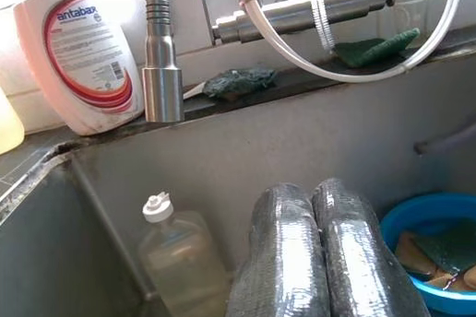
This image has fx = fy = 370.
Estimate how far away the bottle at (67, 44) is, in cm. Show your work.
Physical size ≈ 8.9 cm
Endpoints: (28, 62), (116, 24)
Apparent size = √((116 - 28)² + (62 - 24)²) = 96 px
Distance from the camera = focal length · physical size / apparent size = 370 · 8.9 / 96 = 34.3 cm
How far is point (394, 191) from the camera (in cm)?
46.2
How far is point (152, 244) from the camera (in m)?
0.378
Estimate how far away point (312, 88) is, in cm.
38.0
